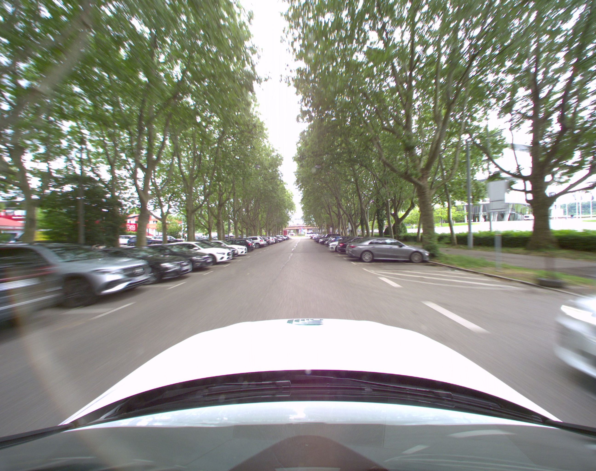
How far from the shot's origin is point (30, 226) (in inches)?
567

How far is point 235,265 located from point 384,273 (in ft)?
25.5

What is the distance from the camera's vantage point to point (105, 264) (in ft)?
19.1

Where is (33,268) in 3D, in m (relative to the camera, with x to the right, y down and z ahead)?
(-4.74, 0.60, 3.93)

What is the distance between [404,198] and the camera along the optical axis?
121ft

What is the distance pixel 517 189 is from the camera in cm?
1570

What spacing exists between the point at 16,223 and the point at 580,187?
65.2 meters

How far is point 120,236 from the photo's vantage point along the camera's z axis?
2109 cm

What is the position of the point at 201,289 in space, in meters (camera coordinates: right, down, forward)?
(-3.10, 1.67, 6.84)

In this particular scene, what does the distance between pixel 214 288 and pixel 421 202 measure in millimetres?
13106

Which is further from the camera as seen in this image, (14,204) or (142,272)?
(14,204)

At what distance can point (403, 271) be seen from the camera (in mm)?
9325

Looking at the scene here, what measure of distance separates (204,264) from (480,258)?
14018mm

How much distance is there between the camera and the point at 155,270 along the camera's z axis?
26.1 ft

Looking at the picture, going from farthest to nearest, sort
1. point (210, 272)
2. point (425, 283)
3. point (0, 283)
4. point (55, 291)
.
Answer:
point (210, 272) > point (425, 283) > point (55, 291) > point (0, 283)

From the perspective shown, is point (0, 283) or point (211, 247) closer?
point (0, 283)

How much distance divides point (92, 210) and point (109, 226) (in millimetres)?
2018

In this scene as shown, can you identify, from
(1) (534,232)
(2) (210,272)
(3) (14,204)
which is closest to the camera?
(2) (210,272)

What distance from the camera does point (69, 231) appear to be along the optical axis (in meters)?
17.6

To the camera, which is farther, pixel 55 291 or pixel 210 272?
pixel 210 272

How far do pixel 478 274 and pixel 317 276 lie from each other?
247 inches

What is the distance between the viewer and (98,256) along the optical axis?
674cm

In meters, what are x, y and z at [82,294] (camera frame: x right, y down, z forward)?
(-5.43, 1.46, 5.51)
